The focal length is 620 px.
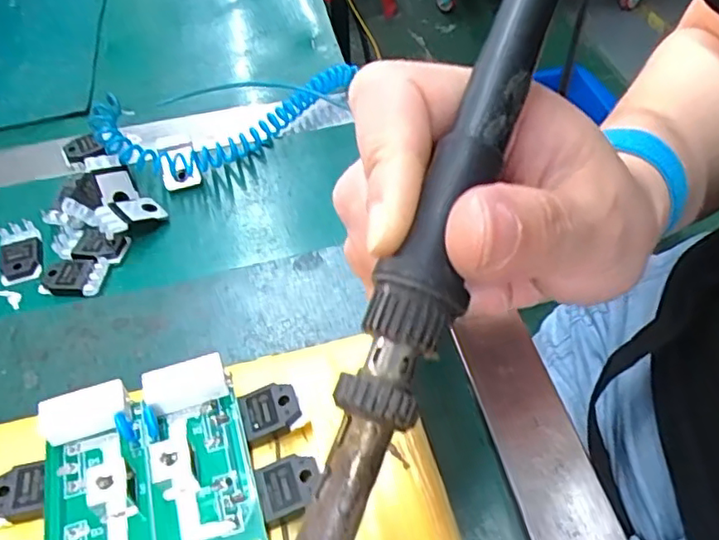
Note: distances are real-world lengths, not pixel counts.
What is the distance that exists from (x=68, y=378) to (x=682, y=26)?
34.7cm

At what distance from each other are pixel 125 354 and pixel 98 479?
0.226 ft

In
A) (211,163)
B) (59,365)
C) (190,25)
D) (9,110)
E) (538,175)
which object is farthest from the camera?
(190,25)

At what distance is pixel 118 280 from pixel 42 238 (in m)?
0.043

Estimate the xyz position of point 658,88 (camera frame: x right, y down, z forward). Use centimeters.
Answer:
(13.9, -8.5, 29.2)

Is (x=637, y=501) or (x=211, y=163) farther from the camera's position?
(x=637, y=501)

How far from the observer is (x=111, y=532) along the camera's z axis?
0.158m

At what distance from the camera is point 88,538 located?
158mm

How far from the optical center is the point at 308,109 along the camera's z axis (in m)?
0.302

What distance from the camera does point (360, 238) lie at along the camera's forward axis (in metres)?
0.165

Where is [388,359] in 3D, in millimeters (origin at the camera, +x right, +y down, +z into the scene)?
(6, 20, 138)

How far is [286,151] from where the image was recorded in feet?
0.944

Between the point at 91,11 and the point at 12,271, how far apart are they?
215 mm

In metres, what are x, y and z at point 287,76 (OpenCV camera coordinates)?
(-0.039, -0.104, 0.335)

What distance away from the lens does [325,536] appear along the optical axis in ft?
0.420

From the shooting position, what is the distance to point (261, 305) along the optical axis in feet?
0.767

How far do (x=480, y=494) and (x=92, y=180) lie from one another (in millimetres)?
200

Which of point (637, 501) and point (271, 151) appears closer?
point (271, 151)

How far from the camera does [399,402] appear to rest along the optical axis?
132mm

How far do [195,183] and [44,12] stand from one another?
22.1 centimetres

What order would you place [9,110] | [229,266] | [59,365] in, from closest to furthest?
[59,365], [229,266], [9,110]

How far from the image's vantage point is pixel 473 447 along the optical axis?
0.192 metres

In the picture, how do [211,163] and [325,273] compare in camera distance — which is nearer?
[325,273]
